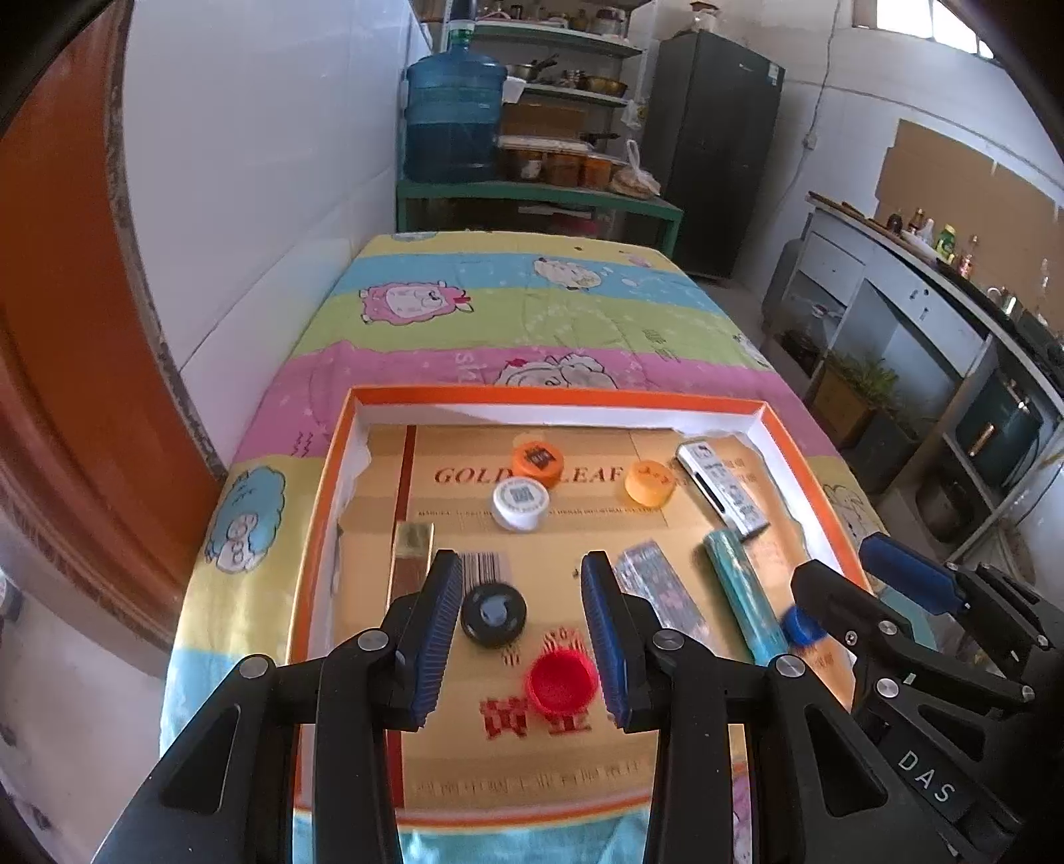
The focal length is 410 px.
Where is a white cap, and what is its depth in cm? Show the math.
Location: (519, 499)
Endpoints: (492, 501), (548, 506)
Size in pixels = sqrt((548 - 492)^2 + (506 - 501)^2) = 56 px
Actual size: about 2.9 cm
Depth = focal length * actual size / size in pixels = 410 * 2.9 / 56 = 21.2 cm
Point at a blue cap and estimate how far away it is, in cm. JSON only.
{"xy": [803, 631], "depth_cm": 17.3}
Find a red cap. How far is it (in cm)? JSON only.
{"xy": [563, 679], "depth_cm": 15.9}
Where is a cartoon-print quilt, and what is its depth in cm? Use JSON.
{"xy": [507, 310], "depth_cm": 39.6}
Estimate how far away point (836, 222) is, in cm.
94.7
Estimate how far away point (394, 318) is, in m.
0.37
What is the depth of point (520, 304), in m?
0.41
